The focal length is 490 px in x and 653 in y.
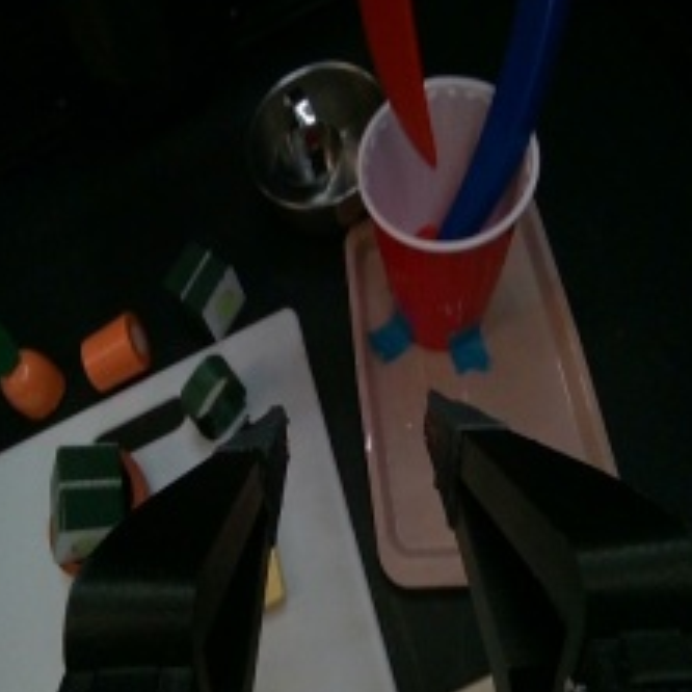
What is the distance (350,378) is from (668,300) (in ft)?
0.73

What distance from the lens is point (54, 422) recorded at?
39.0cm

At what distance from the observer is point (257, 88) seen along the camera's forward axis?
1.663ft

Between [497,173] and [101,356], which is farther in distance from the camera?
[101,356]

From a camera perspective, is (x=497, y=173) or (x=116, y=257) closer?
(x=497, y=173)

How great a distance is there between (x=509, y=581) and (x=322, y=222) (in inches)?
11.87

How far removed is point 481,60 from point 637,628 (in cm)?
45.5

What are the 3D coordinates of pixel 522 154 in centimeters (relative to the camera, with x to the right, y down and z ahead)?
(9.6, -7.8, 27.1)

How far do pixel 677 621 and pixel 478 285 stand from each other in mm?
228

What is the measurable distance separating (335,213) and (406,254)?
0.13 meters

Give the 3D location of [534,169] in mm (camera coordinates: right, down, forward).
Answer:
(98, -69, 259)

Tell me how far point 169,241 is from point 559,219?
1.087 ft

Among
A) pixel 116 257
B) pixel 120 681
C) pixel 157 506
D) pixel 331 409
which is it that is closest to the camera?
pixel 120 681

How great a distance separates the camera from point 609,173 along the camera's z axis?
38.7 centimetres

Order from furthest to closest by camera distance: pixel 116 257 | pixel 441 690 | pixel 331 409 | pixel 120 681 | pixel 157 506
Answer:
pixel 116 257
pixel 331 409
pixel 441 690
pixel 157 506
pixel 120 681

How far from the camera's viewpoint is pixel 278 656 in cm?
29.0

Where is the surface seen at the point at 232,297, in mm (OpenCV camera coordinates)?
(-90, -29, 388)

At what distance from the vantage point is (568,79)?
17.05 inches

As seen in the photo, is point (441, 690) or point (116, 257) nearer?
point (441, 690)

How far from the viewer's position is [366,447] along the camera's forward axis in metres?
0.33

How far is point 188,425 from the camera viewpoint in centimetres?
36.6

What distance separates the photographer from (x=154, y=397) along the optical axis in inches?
14.98

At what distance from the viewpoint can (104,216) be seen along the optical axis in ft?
1.56
